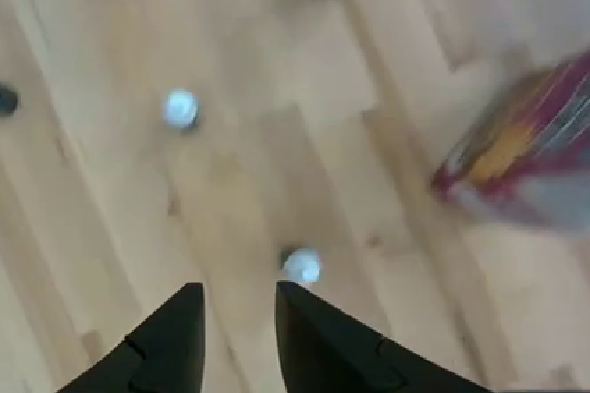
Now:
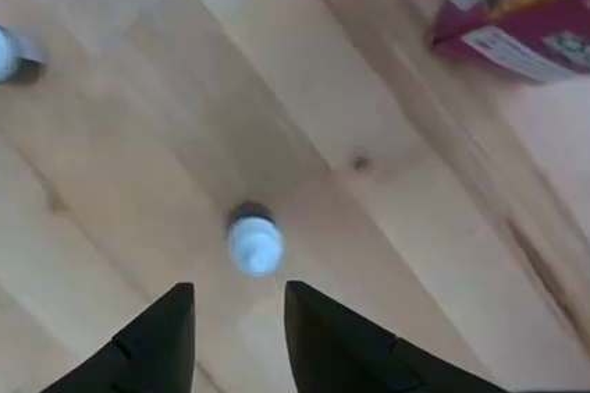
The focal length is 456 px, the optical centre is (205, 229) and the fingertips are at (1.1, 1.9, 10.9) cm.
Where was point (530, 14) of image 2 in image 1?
[486, 185]
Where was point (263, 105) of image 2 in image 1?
[323, 190]
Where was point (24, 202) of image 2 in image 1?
[154, 205]
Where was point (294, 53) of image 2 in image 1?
[350, 166]
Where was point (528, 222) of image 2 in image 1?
[466, 308]
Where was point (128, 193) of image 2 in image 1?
[222, 219]
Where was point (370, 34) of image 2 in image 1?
[397, 168]
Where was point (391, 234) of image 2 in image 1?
[381, 293]
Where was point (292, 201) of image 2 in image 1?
[327, 253]
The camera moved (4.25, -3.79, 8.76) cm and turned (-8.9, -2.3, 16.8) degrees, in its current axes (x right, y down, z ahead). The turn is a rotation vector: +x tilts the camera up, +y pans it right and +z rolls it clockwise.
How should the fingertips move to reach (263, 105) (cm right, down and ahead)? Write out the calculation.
Match in image 1: (323, 190)
Lens distortion: small
Corrected for the turn = (323, 190) rotated by (8.9, 2.3, -16.8) degrees = (319, 80)
Shift in x = 319 - 263 = 56 px
Pixels from centre = 319 - 205 = 114 px
Depth = (focal length · move right - pixels from centre · move ahead) / shift = (456 · 4.25 - 114 · 8.76) / 56 = (1938 - 998.64) / 56 = 939.36 / 56 = 16.8 cm
Right of the camera = (x - centre x) · depth / focal length = (263 - 205) · 16.8 / 456 = 2.1 cm
Down from the camera = (y - centre y) · depth / focal length = (105 - 229) · 16.8 / 456 = -4.6 cm
From the fingertips = (right, down, depth) - fingertips = (2.1, -4.6, 16.8) - (1.1, 1.9, 10.9) = (1.0, -6.5, 5.9) cm
Between the fingers? no
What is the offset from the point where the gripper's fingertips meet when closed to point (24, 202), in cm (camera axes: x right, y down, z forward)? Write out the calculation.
Match in image 1: (154, 205)
Lens distortion: small
Corrected for the turn = (154, 205) rotated by (8.9, 2.3, -16.8) degrees = (156, 148)
Shift in x = 156 - 24 = 132 px
Pixels from centre = 156 - 205 = -49 px
Depth = (focal length · move right - pixels from centre · move ahead) / shift = (456 · 4.25 - (-49) · 8.76) / 132 = (1938 - (-429.24)) / 132 = 2367.24 / 132 = 17.9 cm
Right of the camera = (x - centre x) · depth / focal length = (24 - 205) · 17.9 / 456 = -7.1 cm
Down from the camera = (y - centre y) · depth / focal length = (202 - 229) · 17.9 / 456 = -1.1 cm
From the fingertips = (right, down, depth) - fingertips = (-7.1, -1.1, 17.9) - (1.1, 1.9, 10.9) = (-8.2, -3.0, 7.0) cm
Between the fingers? no
